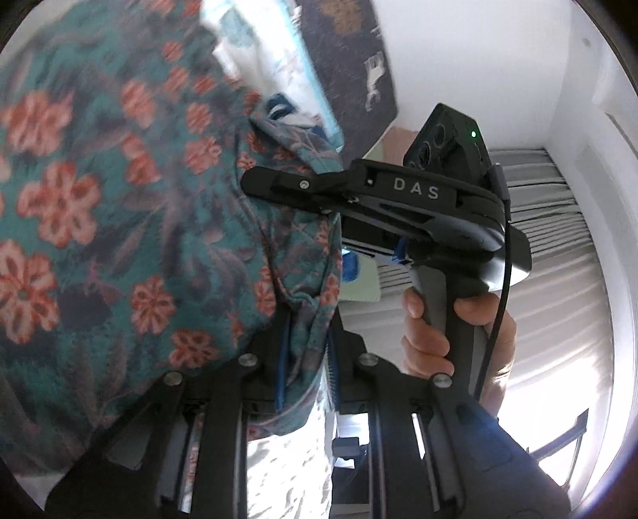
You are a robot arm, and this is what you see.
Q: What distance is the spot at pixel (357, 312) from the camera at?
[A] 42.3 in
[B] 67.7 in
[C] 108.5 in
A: [A] 42.3 in
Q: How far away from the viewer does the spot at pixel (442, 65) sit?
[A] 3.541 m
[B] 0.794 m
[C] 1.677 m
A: [B] 0.794 m
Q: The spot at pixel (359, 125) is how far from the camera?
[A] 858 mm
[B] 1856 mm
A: [A] 858 mm
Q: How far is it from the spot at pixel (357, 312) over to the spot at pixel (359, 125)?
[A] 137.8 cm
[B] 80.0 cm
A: [B] 80.0 cm
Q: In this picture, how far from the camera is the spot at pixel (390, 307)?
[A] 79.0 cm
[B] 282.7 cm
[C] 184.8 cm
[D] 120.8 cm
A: [D] 120.8 cm
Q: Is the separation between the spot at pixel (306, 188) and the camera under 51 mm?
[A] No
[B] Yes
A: [A] No
